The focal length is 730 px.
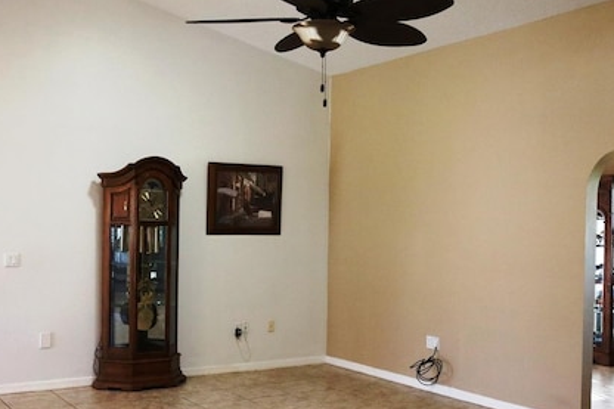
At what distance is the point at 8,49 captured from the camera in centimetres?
595

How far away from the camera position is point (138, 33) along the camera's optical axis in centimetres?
659

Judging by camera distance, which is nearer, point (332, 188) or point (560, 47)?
point (560, 47)

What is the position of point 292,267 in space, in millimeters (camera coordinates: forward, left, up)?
(7442, 145, -647)

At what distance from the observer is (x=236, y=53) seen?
7.15 metres

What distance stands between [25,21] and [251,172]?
2435 millimetres

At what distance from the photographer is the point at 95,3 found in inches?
251

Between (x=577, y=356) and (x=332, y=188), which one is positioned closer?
(x=577, y=356)

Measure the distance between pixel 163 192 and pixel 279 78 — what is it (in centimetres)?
185

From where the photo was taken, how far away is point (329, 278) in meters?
7.65

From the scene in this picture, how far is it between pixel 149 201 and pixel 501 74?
3.07 meters

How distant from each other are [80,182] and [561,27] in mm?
4030

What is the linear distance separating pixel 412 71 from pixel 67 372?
13.3ft

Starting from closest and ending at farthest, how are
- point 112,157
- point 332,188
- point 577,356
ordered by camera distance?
point 577,356 → point 112,157 → point 332,188

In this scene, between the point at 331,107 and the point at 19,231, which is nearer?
the point at 19,231

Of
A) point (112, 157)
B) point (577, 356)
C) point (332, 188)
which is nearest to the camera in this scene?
point (577, 356)

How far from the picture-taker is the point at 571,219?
5.43 m

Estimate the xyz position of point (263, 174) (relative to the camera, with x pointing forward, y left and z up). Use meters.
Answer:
(7.25, 0.43, 0.29)

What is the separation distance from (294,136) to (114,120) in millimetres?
1892

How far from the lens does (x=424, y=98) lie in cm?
665

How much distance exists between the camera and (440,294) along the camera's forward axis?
643 centimetres

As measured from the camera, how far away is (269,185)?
23.9 feet

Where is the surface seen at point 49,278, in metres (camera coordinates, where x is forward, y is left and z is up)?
(6.10, 2.19, -0.63)
